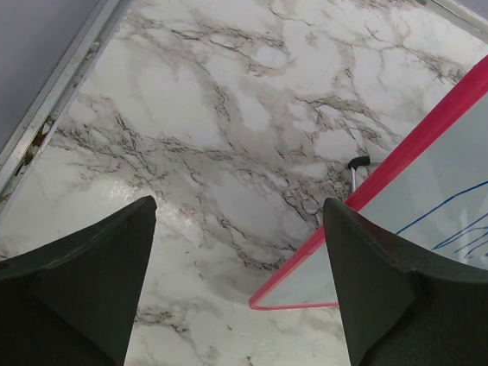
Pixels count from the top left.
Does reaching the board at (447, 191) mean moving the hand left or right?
right
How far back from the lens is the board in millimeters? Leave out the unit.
141
